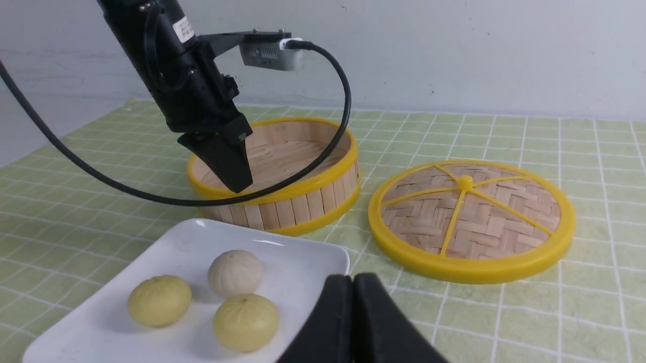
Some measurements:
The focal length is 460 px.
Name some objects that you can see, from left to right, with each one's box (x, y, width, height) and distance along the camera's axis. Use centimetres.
1. white tray: [23, 219, 326, 144]; 43.3 cm
2. beige round potato: [127, 275, 65, 53]; 41.9 cm
3. round bamboo steamer basket: [187, 117, 174, 119]; 67.5 cm
4. beige round potato: [213, 293, 67, 60]; 37.8 cm
5. round bamboo steamer basket: [368, 160, 208, 124]; 48.0 cm

